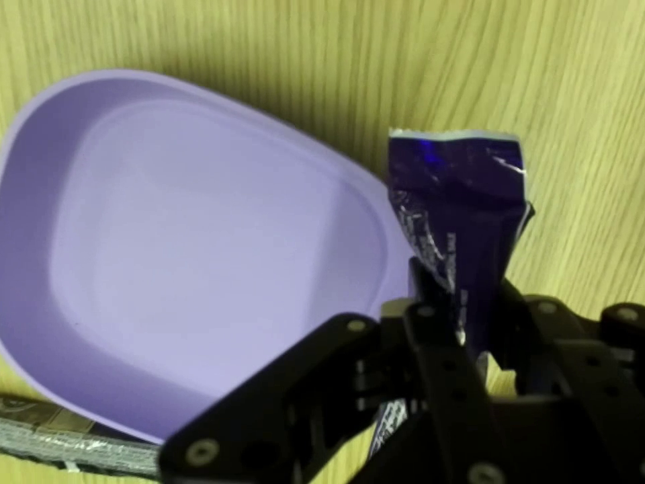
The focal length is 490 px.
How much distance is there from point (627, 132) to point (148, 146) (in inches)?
8.15

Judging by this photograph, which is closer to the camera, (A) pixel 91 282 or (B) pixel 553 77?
(B) pixel 553 77

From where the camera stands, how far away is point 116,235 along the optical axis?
9.67 inches

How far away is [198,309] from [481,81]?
0.577 feet

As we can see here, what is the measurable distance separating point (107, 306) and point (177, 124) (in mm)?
109

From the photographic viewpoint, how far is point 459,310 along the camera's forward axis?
141mm

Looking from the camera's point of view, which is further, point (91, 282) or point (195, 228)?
point (91, 282)

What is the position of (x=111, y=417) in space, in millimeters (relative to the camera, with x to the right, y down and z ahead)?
(-107, 89, 262)

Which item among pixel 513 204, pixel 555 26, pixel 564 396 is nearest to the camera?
pixel 564 396

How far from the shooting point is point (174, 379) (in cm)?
28.3

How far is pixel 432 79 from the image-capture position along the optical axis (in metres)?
0.198

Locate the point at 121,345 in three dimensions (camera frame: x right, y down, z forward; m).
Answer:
(-0.108, 0.056, 0.276)

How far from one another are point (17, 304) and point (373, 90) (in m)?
0.196

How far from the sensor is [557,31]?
0.185 meters

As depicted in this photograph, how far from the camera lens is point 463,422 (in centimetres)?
7.8

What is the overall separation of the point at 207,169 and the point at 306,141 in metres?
0.060

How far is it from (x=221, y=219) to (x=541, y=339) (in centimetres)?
16.3

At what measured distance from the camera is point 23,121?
19.2cm

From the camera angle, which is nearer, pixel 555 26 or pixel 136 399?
pixel 555 26

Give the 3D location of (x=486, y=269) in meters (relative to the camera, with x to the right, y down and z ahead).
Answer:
(0.047, 0.008, 0.137)

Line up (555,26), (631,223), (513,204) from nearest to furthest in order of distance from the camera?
(513,204)
(555,26)
(631,223)

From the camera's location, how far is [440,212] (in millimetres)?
135

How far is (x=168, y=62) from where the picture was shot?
8.17 inches
